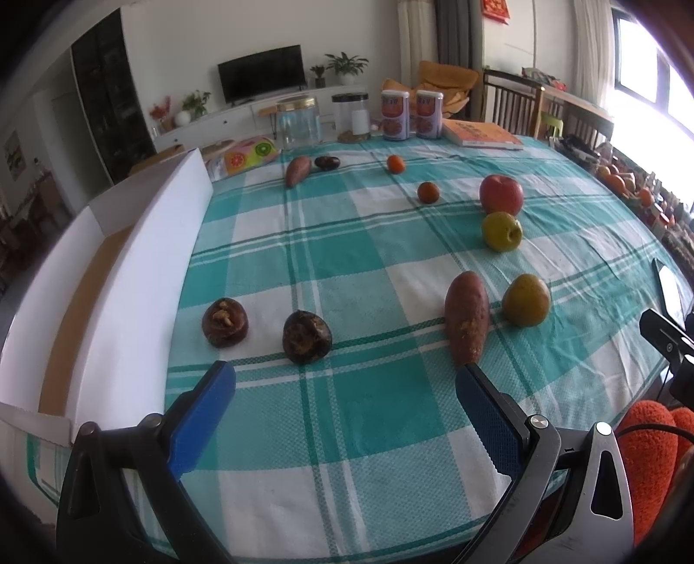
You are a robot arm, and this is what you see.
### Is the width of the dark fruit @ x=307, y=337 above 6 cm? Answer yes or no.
No.

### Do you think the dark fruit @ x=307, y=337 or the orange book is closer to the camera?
Pretty sure it's the dark fruit.

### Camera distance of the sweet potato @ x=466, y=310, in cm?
The camera is 19.7 cm from the sweet potato @ x=466, y=310.

